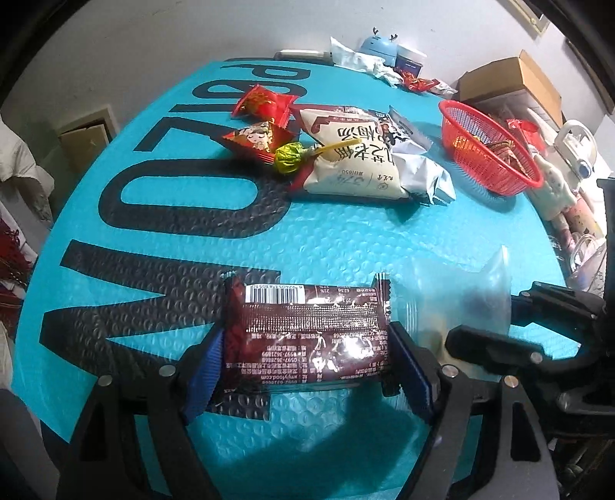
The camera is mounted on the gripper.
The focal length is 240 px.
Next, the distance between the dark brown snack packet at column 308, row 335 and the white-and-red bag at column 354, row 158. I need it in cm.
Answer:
11.2 cm
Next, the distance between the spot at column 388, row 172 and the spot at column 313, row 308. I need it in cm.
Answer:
11.2 cm
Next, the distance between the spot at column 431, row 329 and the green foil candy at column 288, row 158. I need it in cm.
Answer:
15.3 cm
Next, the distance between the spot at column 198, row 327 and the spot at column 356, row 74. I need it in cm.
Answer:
51.4 cm
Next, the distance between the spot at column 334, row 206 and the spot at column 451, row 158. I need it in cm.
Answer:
21.2 cm
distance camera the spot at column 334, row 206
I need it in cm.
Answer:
17.1 cm
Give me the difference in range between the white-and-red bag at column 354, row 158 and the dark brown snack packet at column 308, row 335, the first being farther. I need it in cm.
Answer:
4.5 cm
